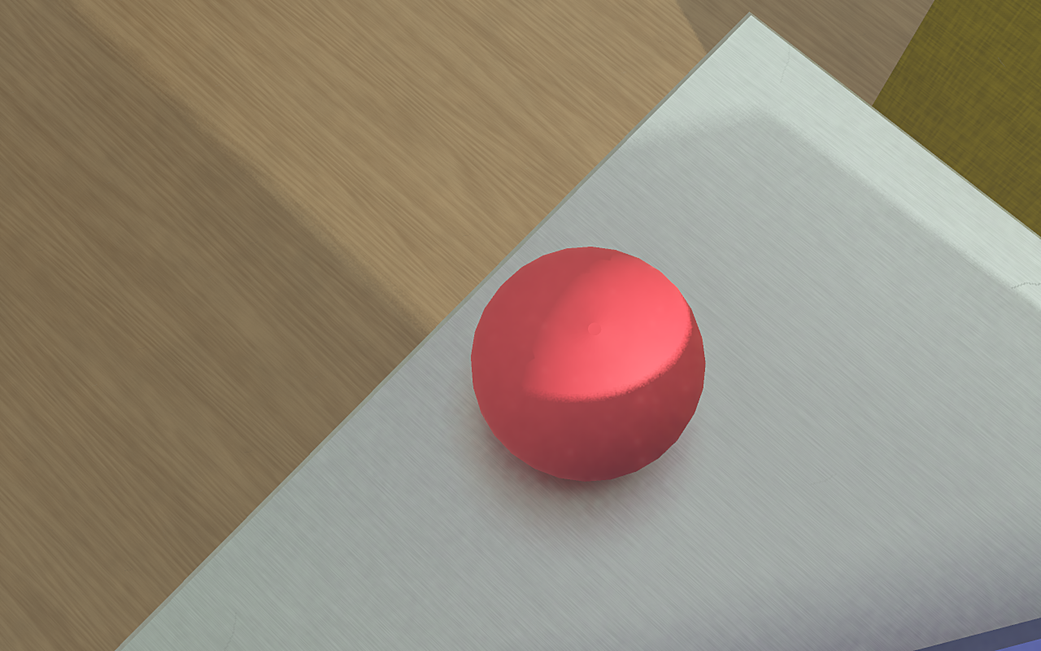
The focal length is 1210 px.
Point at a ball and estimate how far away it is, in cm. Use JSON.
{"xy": [588, 364], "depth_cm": 32.8}
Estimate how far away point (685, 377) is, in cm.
34.0
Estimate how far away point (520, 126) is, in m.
1.331
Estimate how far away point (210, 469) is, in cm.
121.6
